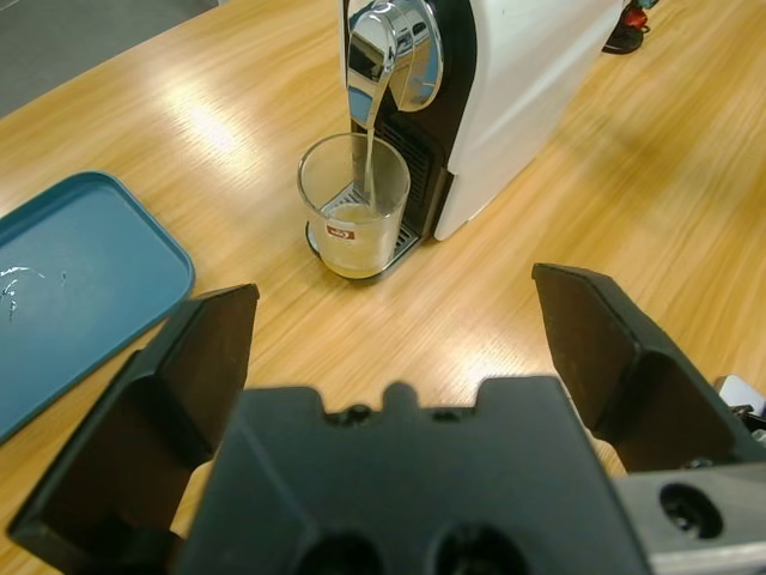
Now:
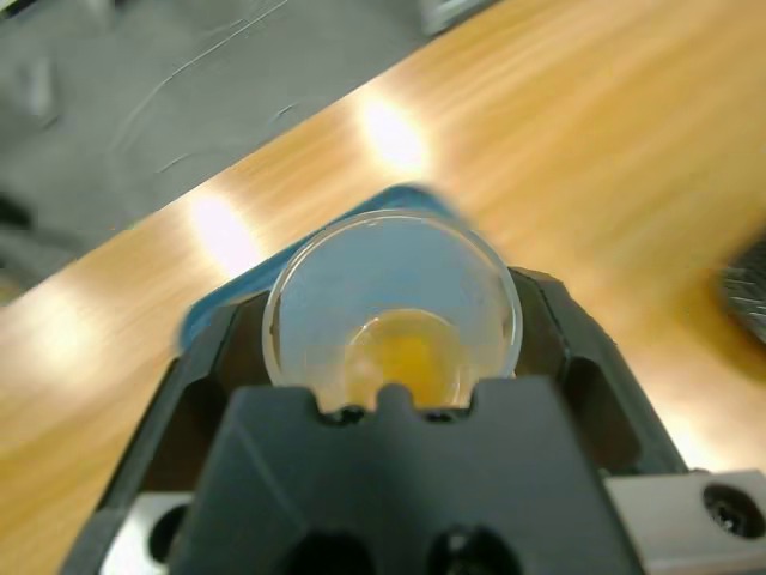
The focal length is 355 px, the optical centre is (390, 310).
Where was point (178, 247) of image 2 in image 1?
out of view
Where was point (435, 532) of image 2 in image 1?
on the gripper
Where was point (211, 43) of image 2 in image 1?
out of view
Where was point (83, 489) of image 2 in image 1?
out of view
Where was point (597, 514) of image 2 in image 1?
on the gripper
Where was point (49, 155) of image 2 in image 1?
out of view
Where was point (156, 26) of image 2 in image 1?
out of view
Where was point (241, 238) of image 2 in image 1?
out of view
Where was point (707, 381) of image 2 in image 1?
[309, 296]
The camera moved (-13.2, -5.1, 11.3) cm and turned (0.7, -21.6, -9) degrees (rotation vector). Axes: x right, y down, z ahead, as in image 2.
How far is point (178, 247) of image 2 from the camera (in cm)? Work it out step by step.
Match in image 1: out of view, so can't triangulate
Depth ≈ 32.0 cm
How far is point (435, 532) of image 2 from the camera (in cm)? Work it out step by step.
Match in image 1: it moves with the camera, so can't triangulate
Depth ≈ 4.0 cm
